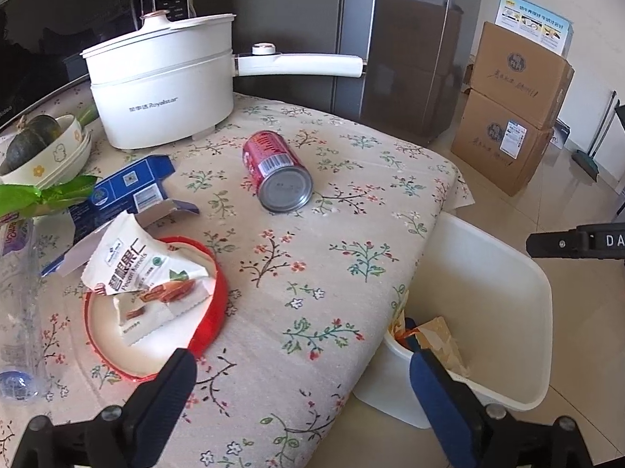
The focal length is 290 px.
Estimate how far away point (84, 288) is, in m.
0.207
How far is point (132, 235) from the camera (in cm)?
17.5
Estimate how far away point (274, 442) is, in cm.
14.7
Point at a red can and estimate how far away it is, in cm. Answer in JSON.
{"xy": [284, 185], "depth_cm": 24.3}
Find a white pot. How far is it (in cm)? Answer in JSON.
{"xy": [163, 78], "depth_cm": 25.9}
